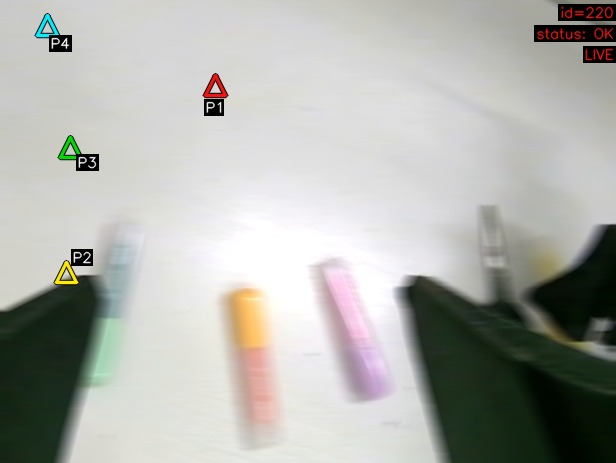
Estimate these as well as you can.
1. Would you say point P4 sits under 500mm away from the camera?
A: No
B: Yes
B
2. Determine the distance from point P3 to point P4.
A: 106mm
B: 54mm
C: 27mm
A
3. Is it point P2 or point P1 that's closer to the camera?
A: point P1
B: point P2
B
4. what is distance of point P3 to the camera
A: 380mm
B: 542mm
A
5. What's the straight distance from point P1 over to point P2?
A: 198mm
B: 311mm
A
